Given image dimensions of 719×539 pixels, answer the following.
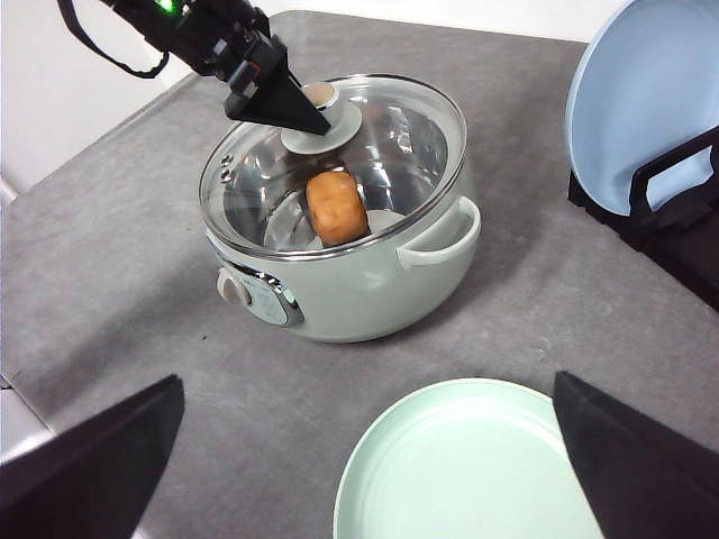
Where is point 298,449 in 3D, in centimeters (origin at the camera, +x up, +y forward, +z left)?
(-15.1, 42.3, 5.9)

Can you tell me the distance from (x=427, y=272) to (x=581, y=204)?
21.9 cm

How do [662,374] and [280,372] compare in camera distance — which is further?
[280,372]

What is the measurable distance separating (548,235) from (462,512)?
27.8cm

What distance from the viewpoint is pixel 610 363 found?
1.353 feet

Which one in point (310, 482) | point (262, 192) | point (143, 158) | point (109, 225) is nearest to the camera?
point (310, 482)

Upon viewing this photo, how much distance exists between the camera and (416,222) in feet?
1.237

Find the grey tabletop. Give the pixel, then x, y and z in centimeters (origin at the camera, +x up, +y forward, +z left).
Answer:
[147, 258], at (1.1, 62.3, 27.1)

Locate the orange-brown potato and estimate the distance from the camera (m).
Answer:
[338, 204], 0.461 m

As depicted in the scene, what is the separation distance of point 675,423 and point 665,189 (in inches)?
8.79

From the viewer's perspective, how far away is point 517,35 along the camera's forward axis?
0.766m

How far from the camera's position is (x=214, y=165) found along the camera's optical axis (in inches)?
18.71

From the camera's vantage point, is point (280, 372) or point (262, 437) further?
point (280, 372)

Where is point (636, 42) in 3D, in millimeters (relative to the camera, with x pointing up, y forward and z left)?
(190, 428, -224)

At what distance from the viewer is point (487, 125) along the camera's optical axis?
2.112 ft

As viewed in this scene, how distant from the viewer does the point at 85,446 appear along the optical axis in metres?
0.086

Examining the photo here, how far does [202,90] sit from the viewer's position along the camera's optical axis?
873 mm

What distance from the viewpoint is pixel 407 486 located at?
0.378 metres

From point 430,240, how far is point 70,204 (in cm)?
59.4
